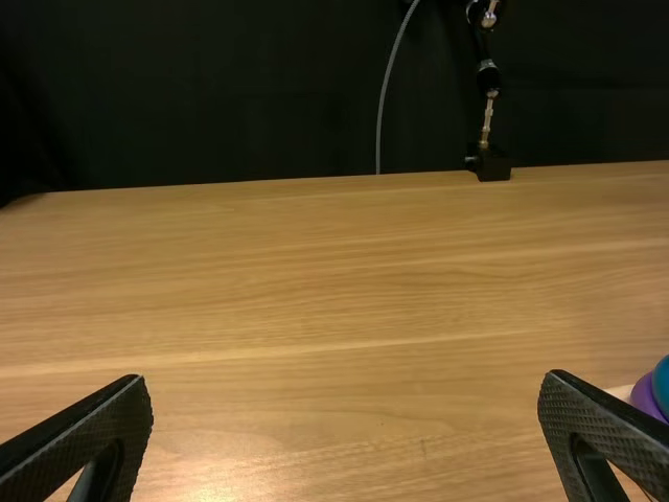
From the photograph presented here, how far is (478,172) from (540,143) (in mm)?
223

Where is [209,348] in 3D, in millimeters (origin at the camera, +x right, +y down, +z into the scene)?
(-98, 76, 312)

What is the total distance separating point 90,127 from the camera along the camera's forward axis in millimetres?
634

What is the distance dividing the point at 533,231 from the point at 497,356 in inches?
8.36

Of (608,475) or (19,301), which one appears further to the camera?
(19,301)

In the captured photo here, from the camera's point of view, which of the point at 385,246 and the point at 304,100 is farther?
the point at 304,100

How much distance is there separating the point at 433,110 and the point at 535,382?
0.494 metres

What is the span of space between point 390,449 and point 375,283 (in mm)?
165

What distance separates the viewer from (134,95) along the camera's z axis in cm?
61.6

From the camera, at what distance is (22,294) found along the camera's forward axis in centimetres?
37.7

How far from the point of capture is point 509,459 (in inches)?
9.09

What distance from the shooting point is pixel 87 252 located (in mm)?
438

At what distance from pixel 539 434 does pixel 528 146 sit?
59.9cm

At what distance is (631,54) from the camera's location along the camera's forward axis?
0.650 metres

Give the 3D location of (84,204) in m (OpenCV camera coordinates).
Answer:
(-0.342, -0.060, 0.546)

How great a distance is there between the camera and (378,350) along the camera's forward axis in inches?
12.08

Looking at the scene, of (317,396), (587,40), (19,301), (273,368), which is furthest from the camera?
(587,40)

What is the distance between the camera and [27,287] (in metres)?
0.387

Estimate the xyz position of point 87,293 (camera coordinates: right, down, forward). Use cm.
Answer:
(-23.3, 4.1, 37.7)

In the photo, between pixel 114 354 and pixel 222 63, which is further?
pixel 222 63

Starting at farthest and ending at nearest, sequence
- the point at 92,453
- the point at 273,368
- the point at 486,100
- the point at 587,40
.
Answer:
the point at 587,40 > the point at 486,100 > the point at 273,368 > the point at 92,453

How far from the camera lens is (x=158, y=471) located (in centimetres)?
23.0

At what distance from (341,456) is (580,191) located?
492 mm
